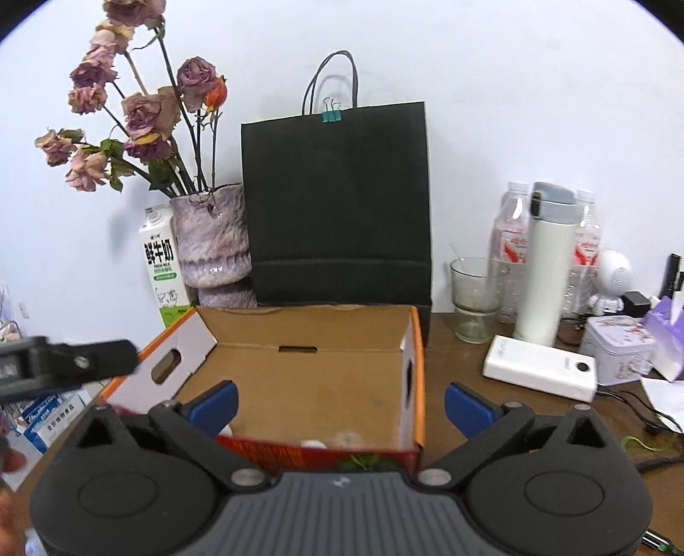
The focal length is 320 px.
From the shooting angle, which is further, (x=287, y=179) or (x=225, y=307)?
(x=225, y=307)

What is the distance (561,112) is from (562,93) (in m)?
0.036

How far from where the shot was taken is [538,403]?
31.1 centimetres

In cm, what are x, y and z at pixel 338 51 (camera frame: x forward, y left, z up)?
(35.5, 0.7, 37.8)

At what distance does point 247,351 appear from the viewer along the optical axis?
468mm

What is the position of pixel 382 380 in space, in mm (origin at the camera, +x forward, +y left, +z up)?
(386, -50, -89)

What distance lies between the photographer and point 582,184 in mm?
396

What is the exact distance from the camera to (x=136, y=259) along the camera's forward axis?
0.636 meters

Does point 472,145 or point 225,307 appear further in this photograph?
point 225,307

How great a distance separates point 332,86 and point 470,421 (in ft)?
1.651

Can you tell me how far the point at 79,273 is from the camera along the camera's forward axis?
0.702 meters

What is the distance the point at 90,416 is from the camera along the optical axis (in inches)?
2.60

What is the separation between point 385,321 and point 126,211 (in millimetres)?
626

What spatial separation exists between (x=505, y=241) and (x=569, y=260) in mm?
117

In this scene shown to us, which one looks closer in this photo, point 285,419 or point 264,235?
point 285,419

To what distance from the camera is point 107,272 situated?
0.674m

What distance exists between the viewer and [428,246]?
1.258 feet

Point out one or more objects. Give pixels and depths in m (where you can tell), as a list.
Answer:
- glass (474, 300)
- black paper bag (338, 205): 0.401 m
- tin (617, 346)
- white thermos (544, 264): 0.336 m
- white power bank (541, 367): 0.326 m
